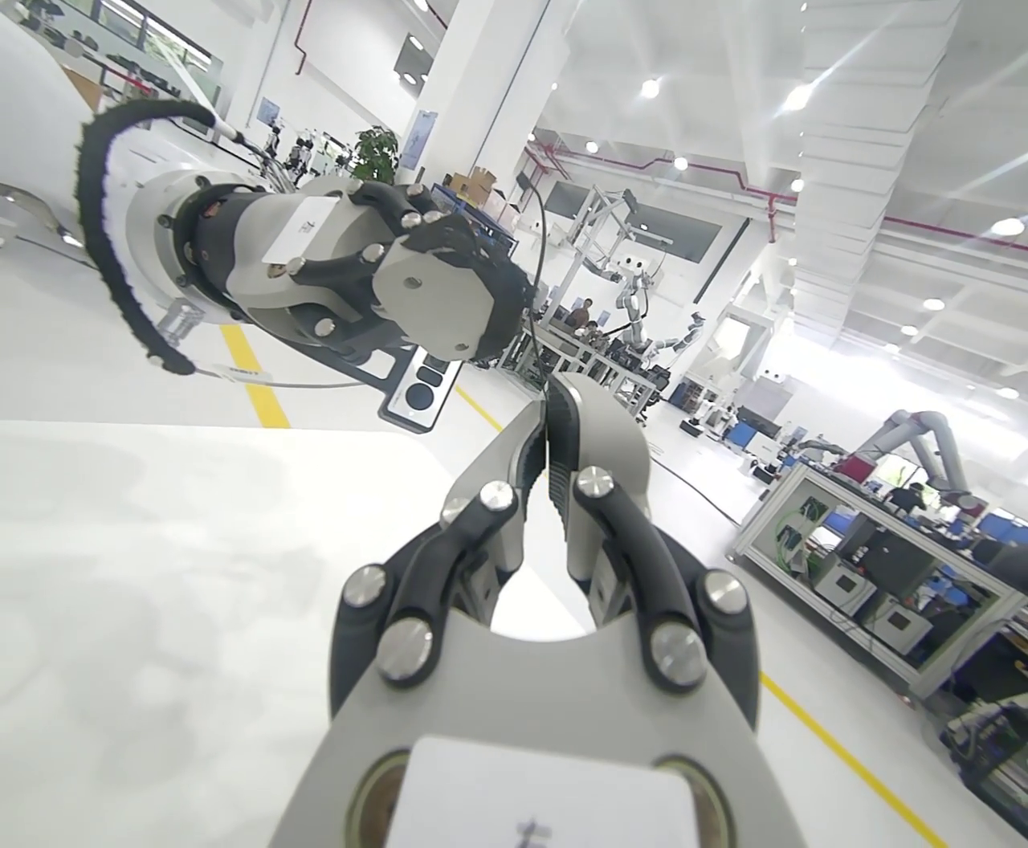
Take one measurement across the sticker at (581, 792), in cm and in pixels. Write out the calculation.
Physical size: about 3.5 cm
Edge pixels: (400, 792), (691, 792)
Apparent size = 691 - 400 = 291 px
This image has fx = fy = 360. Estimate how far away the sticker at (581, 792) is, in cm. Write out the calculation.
Depth = focal length * physical size / apparent size = 360 * 3.5 / 291 = 4.3 cm
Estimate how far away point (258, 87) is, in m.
5.33
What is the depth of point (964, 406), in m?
5.12
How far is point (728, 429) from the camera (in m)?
6.44
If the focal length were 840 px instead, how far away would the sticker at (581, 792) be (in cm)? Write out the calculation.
Depth = focal length * physical size / apparent size = 840 * 3.5 / 291 = 10.1 cm
